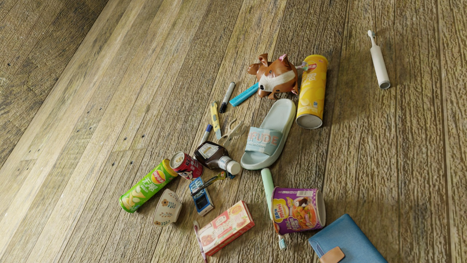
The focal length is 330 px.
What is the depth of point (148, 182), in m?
1.091
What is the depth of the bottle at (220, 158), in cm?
100.9
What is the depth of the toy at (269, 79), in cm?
99.8
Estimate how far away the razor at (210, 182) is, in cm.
98.1
